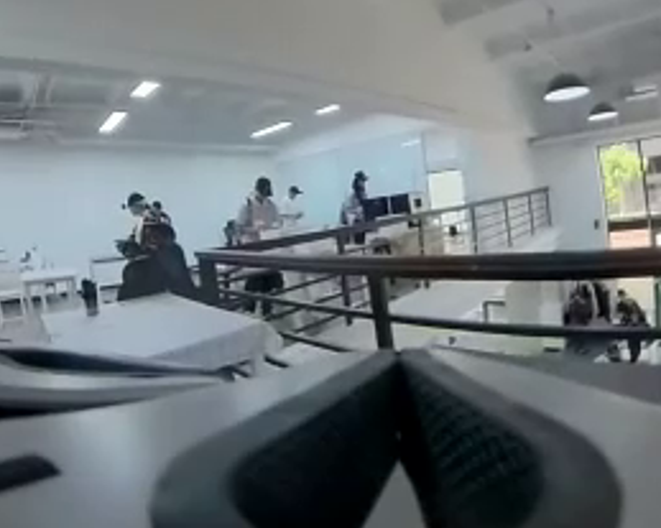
**Question:** Distance of pixel (253,14) relative to pixel (67,335)? (Unit: m)
**Answer:** Roughly 2.32m.

**Question:** Need depth of pixel (167,31) from the camera. (Unit: m)
**Answer:** Roughly 2.05m.

**Question:** Who's farther from the camera here, pixel (108,44) or pixel (192,54)?
**Answer:** Pixel (192,54).

**Question:** What distance separates pixel (67,335) from the camera? (Unit: m)
**Answer:** Roughly 1.51m.

